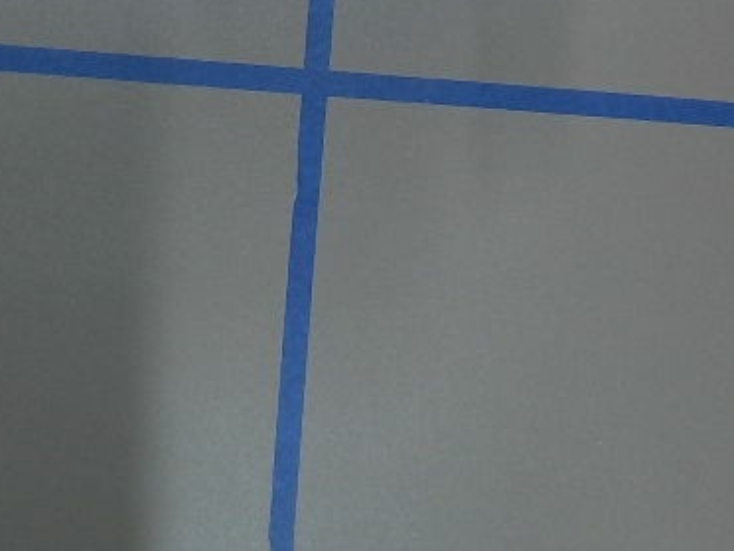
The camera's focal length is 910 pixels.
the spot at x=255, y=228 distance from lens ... 35.3 cm.
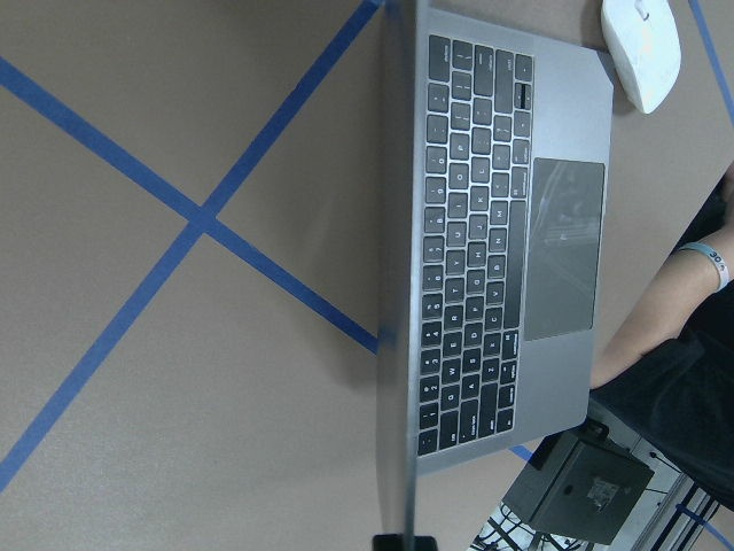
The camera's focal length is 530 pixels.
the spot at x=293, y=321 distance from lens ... 34.4 cm.
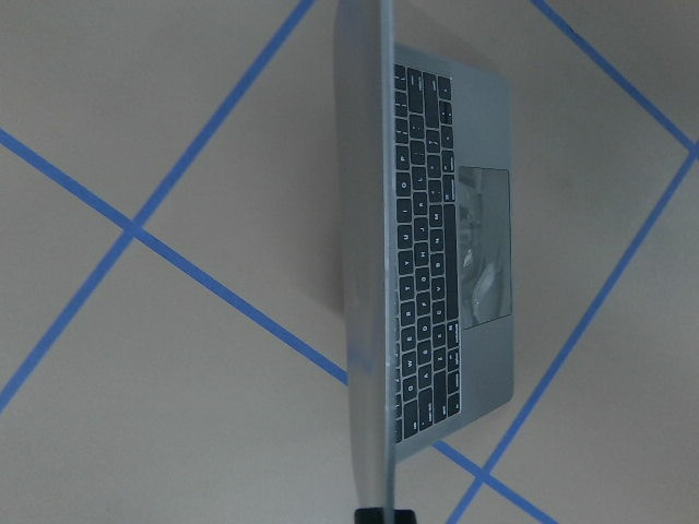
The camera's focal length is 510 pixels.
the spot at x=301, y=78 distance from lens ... 45.2 cm.
